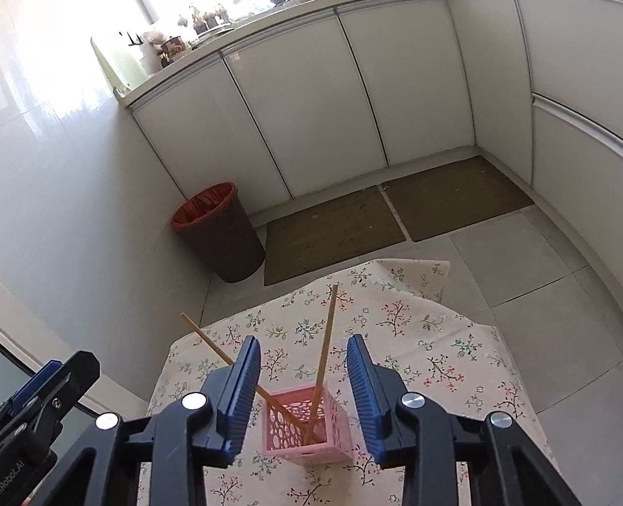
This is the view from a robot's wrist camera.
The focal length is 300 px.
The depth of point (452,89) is 90.7 centimeters.
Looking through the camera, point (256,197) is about 117.7 centimeters away.
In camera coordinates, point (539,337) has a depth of 52.9 centimeters.
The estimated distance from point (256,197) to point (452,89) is 88.4 centimeters.
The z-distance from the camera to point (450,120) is 99.2 centimeters.
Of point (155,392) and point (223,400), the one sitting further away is point (155,392).
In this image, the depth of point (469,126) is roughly 100.4 centimeters.
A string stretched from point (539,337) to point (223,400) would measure 73.6 centimeters.
